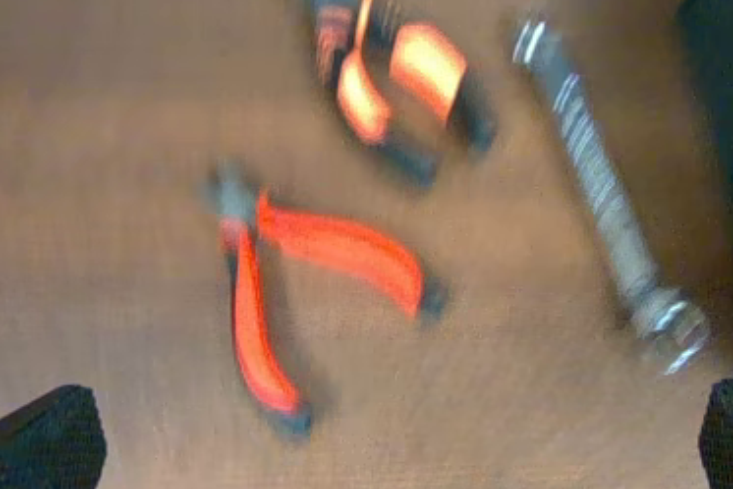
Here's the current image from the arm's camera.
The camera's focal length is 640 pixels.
Is the fingertip distance to the red pliers at (250, 321) shorter than 3.6 inches? Reply YES or NO.
NO

